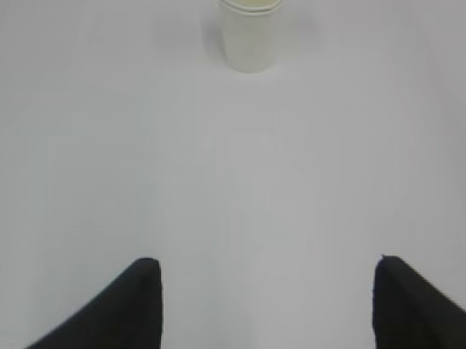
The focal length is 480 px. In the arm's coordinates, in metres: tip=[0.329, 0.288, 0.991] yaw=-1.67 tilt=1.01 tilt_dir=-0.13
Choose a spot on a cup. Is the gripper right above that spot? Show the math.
Cup: at (250, 16)
Spot straight below the gripper: below the image
Offset right in the image ~ -0.005 m
Offset up in the image ~ 0.327 m
Image right, in the arm's axes = (cos(yaw), sin(yaw)) = (cos(-1.67), sin(-1.67)) = (-0.099, -0.995)
Image up, in the arm's axes = (-sin(yaw), cos(yaw)) = (0.995, -0.099)
Move = offset right * image right + offset up * image up = -0.005 * (-0.099, -0.995) + 0.327 * (0.995, -0.099) = (0.326, -0.027) m
Goal = tip + move = (0.329, 0.288) + (0.326, -0.027) = (0.655, 0.261) m
Length of the move = sqrt(0.326**2 + (-0.027)**2) = 0.327 m
Lined up (within 0.02 m)? 0.327 >= 0.02, so no
